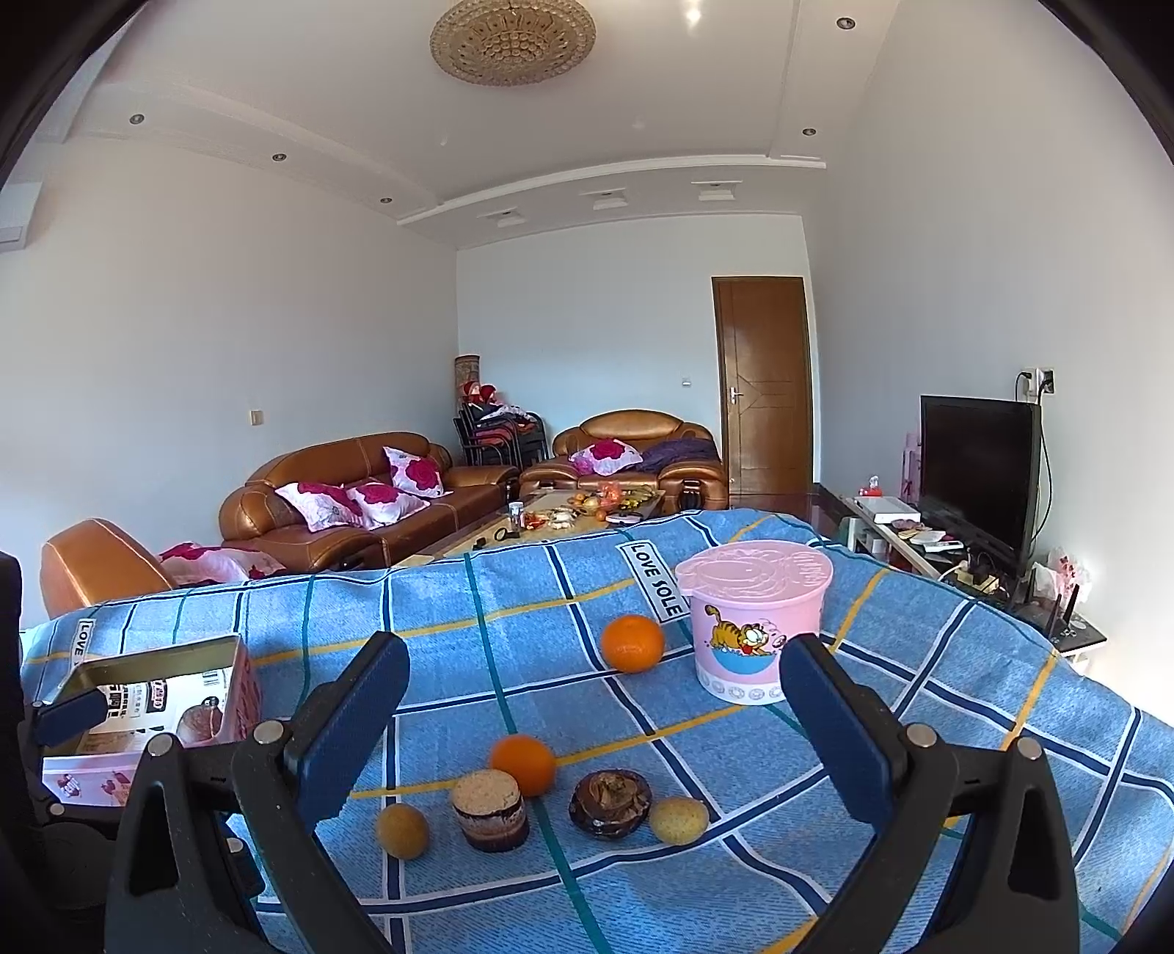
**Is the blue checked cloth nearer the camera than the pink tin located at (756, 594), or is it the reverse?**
pink tin

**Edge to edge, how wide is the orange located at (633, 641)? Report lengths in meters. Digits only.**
0.046

